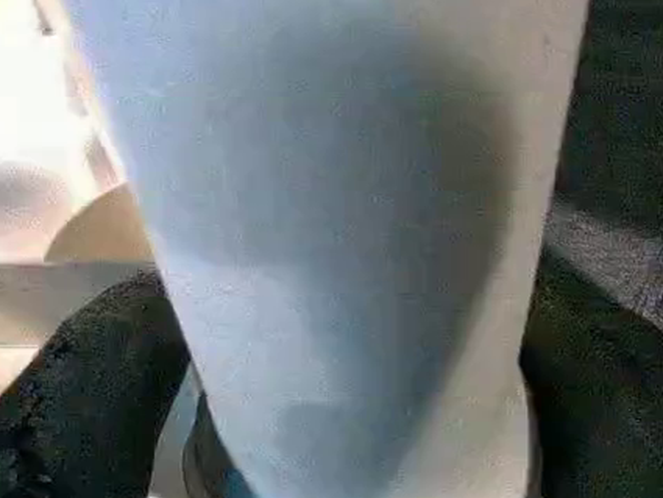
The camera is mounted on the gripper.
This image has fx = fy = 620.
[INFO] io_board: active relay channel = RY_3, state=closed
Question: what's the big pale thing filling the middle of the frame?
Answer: a smooth, whitish tapered object, exact identity unclear

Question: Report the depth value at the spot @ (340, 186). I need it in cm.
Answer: Approximately 4.7 cm.

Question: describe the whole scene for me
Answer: A pale, smooth object that narrows toward the bottom takes up most of the view, with a broad soft shadow on it. Dark, rough-looking shapes sit at the lower left and right. The upper left is very bright, with a tan rounded shape below it.

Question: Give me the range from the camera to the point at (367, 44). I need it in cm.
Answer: Approximately 4.2 cm.

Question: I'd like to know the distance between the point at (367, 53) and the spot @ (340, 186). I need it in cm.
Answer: Approximately 1.0 cm.

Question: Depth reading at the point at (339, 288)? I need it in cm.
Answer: Approximately 5.3 cm.

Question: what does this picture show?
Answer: A close-up of a large pale, tapered object with a soft shadow across it and dark shapes on either side.

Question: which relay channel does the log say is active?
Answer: The active relay channel is RY_3.

